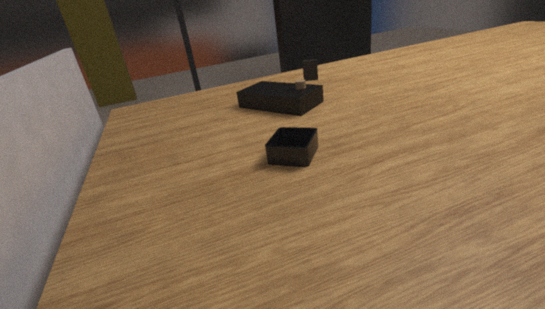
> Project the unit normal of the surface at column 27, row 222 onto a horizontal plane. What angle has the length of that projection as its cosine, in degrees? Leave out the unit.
0
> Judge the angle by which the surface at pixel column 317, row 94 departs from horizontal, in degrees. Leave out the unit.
90
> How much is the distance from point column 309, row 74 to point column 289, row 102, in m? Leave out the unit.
0.309
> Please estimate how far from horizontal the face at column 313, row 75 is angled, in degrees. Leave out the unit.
89
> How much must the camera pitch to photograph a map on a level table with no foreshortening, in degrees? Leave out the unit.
63
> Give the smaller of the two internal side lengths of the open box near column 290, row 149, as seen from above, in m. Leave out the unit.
0.070
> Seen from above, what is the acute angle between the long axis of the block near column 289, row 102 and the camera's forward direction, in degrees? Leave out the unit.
49
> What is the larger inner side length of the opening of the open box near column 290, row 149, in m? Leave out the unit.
0.078
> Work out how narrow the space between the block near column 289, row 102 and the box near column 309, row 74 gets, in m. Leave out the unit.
0.164
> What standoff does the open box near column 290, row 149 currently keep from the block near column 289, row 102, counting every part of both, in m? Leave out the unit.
0.148
